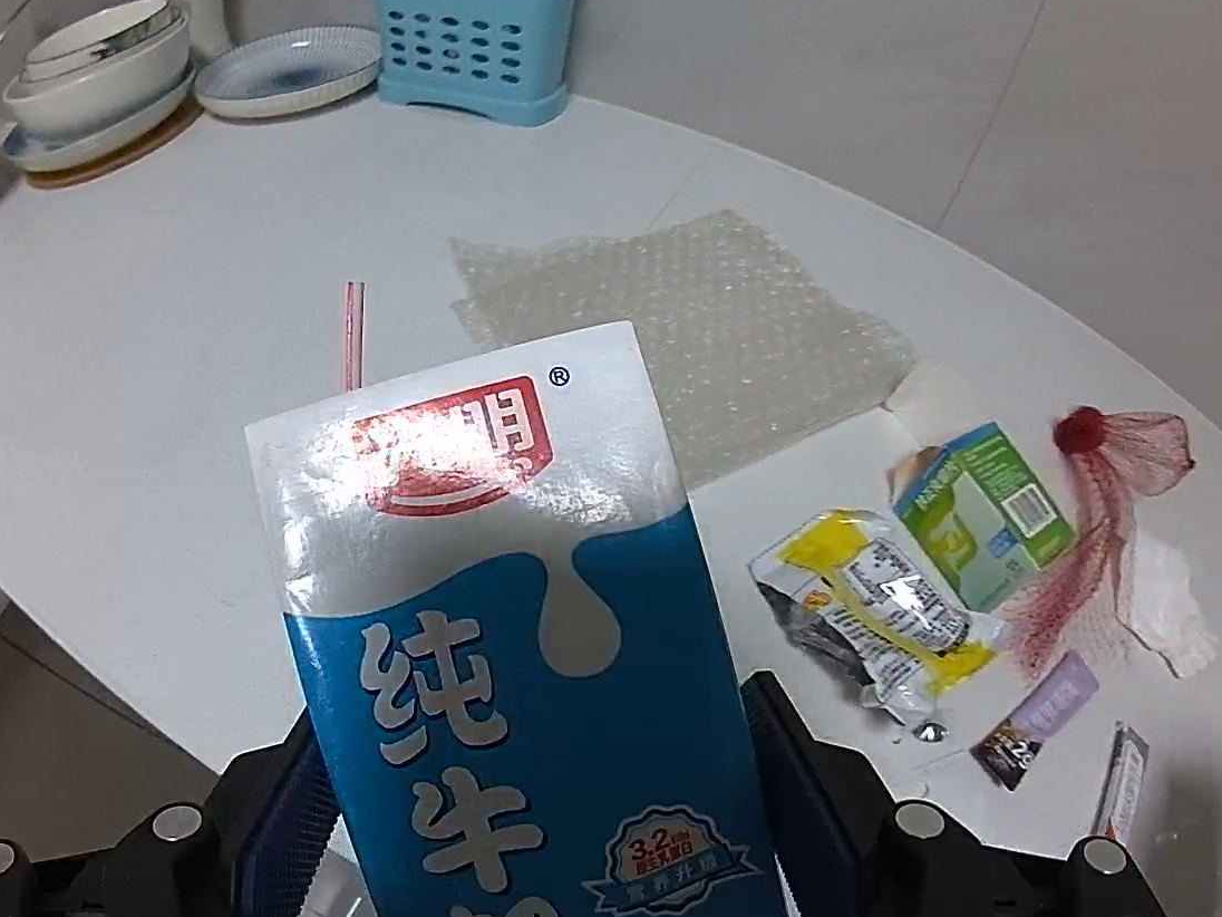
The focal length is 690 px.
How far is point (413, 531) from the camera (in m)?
0.097
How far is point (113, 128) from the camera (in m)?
0.406
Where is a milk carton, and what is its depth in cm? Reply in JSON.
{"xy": [514, 684], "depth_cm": 9.5}
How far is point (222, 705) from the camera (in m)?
0.246
